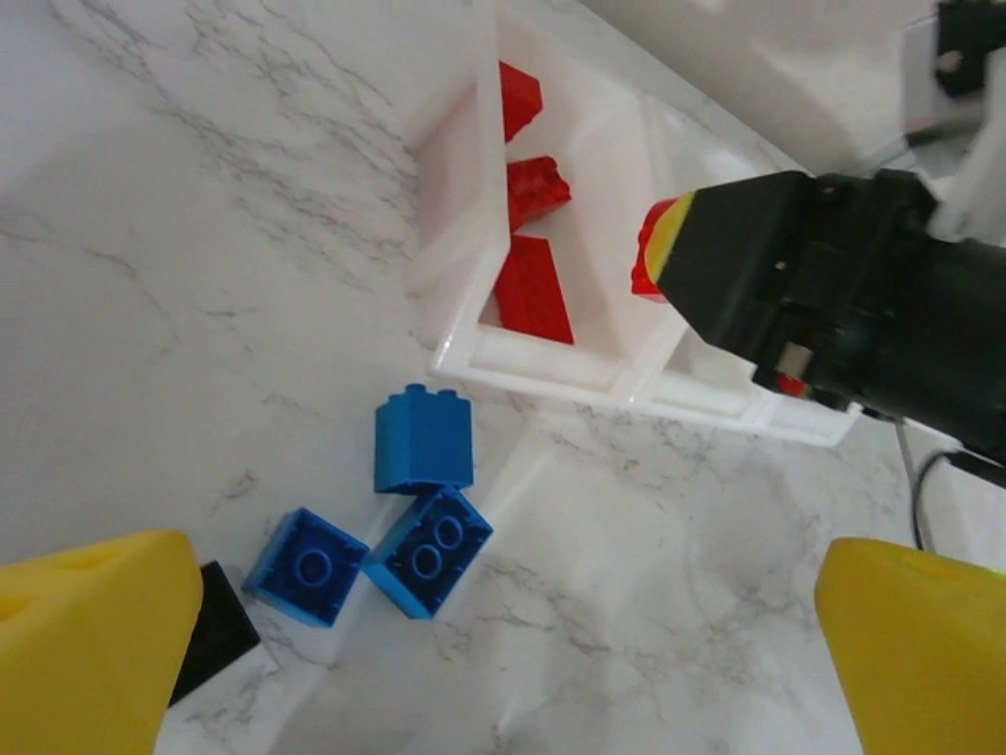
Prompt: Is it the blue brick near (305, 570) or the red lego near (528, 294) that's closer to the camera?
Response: the blue brick

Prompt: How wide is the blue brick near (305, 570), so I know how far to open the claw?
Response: 3.4 cm

